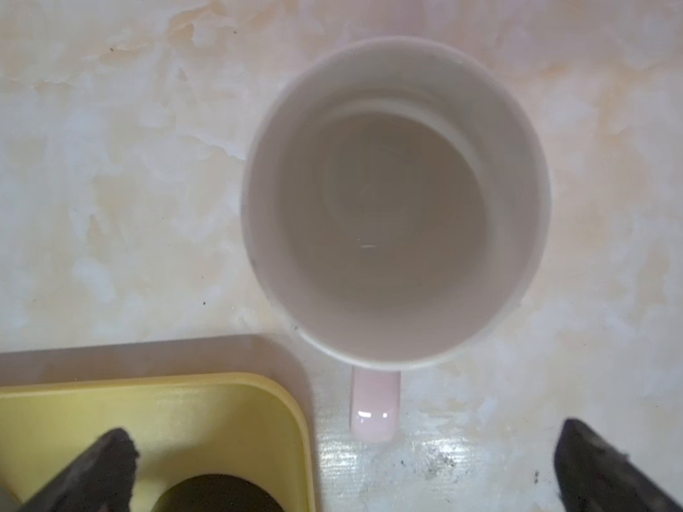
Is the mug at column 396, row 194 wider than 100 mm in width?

No.

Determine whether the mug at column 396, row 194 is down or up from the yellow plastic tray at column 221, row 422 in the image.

up

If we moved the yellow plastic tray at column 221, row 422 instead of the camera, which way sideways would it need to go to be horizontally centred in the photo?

right

